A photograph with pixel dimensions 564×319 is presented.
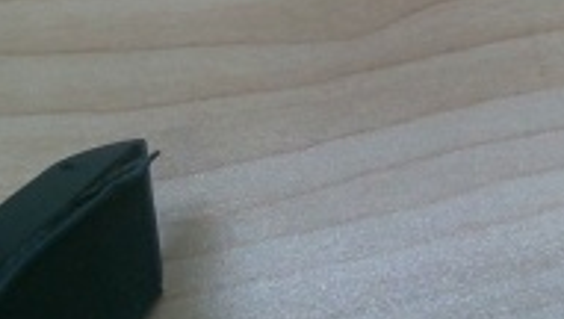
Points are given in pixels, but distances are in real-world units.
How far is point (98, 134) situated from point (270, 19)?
3.6 centimetres

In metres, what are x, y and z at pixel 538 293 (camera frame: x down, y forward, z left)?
(0.020, 0.092, -0.038)

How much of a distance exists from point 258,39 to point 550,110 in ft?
0.177

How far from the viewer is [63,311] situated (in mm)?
72

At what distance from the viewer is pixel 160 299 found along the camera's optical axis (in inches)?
3.99

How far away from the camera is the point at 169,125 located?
11.4cm

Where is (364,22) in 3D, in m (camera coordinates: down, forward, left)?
(-0.026, 0.117, -0.015)

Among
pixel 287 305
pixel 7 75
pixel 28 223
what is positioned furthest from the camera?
pixel 7 75

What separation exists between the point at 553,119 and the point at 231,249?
0.057 metres

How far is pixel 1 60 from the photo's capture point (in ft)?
0.412

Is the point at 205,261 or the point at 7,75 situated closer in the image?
the point at 205,261

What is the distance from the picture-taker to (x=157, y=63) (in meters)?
0.120

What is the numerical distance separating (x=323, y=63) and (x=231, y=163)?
24mm

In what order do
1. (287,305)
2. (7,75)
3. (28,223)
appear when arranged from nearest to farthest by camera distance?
(28,223) → (287,305) → (7,75)

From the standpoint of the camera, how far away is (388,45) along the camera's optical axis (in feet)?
0.376

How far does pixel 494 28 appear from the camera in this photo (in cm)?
11.3

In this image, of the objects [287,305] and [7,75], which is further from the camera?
[7,75]

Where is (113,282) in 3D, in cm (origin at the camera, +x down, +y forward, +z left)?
(1.4, 8.0, 1.9)

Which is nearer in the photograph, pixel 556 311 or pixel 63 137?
pixel 556 311

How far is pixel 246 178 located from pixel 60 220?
39 mm

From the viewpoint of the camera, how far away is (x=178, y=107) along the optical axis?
4.55 inches

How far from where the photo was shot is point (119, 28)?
0.125 meters

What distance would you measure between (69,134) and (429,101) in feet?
0.203
